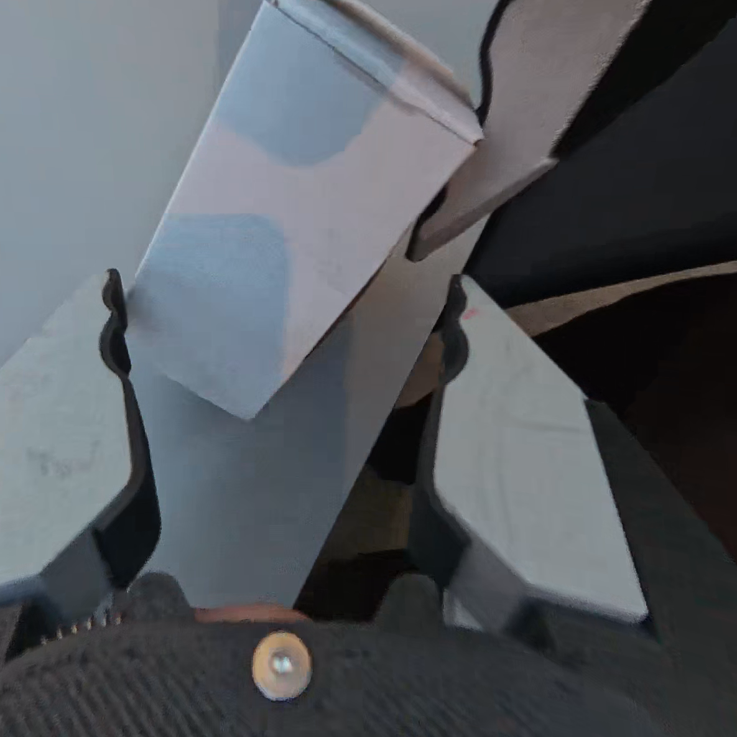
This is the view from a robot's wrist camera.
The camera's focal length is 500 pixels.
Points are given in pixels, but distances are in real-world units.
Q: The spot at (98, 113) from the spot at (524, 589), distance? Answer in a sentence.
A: Measured point to point, the spot at (98, 113) and the spot at (524, 589) are 28.8 centimetres apart.
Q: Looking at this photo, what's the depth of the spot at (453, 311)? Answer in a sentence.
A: The spot at (453, 311) lies at roughly 12.2 centimetres from the camera.
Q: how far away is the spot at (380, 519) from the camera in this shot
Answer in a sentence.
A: The photo places the spot at (380, 519) at a depth of 105.2 centimetres.
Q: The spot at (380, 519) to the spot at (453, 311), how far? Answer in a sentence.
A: Going straight from the spot at (380, 519) to the spot at (453, 311) covers 97.8 centimetres.
